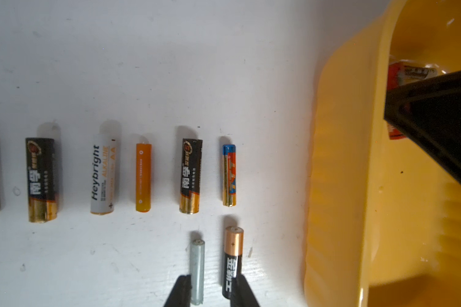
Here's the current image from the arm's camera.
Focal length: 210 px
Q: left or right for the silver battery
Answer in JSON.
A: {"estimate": "left"}
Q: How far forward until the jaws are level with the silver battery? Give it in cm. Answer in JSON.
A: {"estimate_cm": 4.3}
